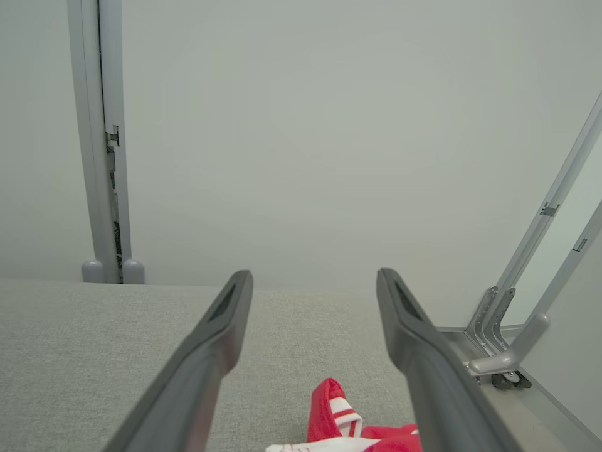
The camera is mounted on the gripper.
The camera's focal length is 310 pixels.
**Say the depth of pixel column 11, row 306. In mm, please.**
Relative to the camera, pixel column 11, row 306 sits at a depth of 306 mm.

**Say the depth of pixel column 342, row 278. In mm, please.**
Relative to the camera, pixel column 342, row 278 sits at a depth of 704 mm.

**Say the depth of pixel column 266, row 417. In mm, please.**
Relative to the camera, pixel column 266, row 417 sits at a depth of 238 mm.

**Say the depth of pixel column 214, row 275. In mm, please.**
Relative to the camera, pixel column 214, row 275 sits at a depth of 643 mm.

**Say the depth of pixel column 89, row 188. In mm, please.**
Relative to the camera, pixel column 89, row 188 sits at a depth of 533 mm.

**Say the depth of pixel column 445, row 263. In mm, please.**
Relative to the camera, pixel column 445, row 263 sits at a depth of 745 mm.

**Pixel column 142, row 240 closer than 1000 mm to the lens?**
yes

